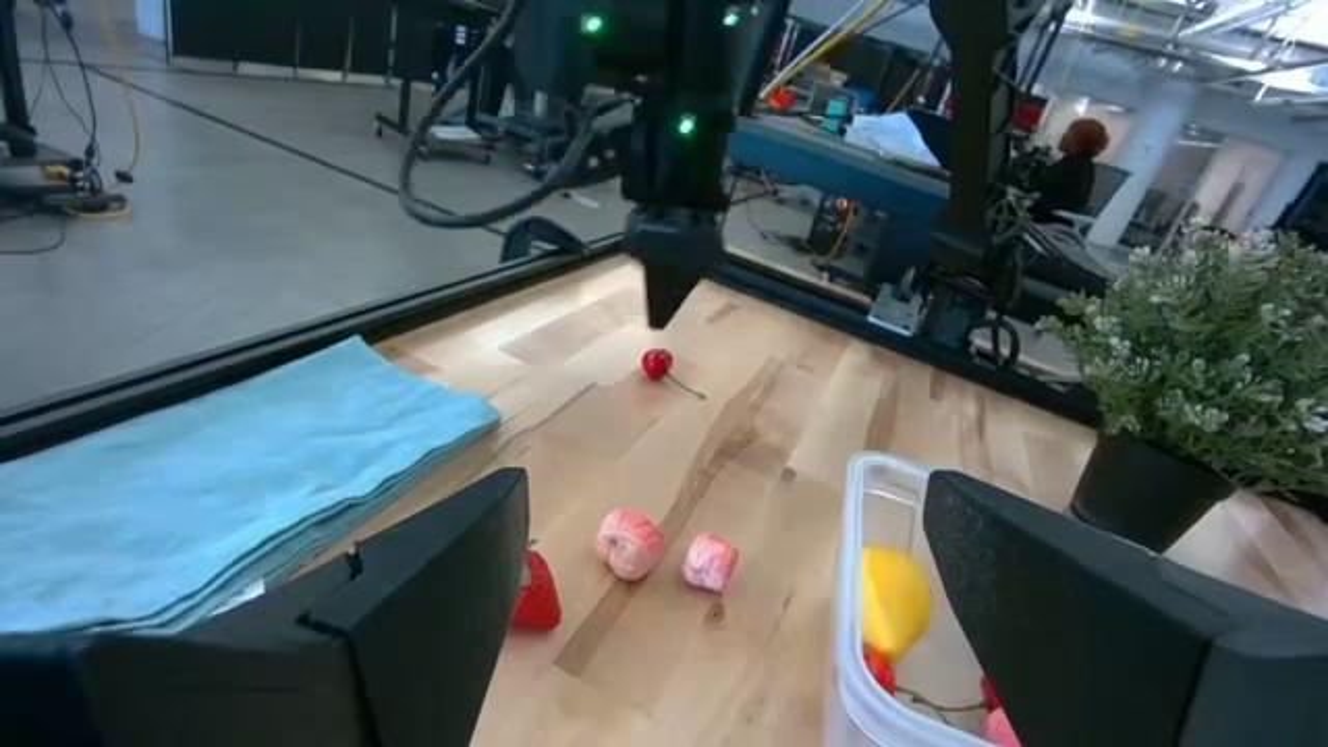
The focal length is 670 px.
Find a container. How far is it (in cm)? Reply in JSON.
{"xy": [868, 716], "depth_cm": 21.7}
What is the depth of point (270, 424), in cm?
34.2
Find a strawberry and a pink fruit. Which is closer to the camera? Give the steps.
Strawberry: pixel (536, 615), depth ≈ 27.8 cm
Pink fruit: pixel (629, 540), depth ≈ 31.4 cm
Comparison: 27.8 < 31.4
Answer: strawberry
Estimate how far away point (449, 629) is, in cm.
7.6
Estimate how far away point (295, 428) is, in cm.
34.2
